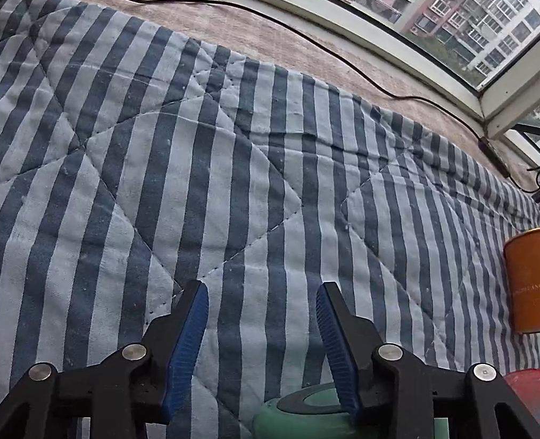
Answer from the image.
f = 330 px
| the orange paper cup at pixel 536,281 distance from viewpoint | 215 millimetres |
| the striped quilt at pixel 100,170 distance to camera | 143 millimetres |
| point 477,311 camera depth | 219 millimetres |
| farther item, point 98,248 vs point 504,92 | Point 504,92 |
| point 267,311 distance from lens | 152 millimetres |
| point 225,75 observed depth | 201 millimetres |
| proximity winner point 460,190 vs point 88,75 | Point 88,75 |
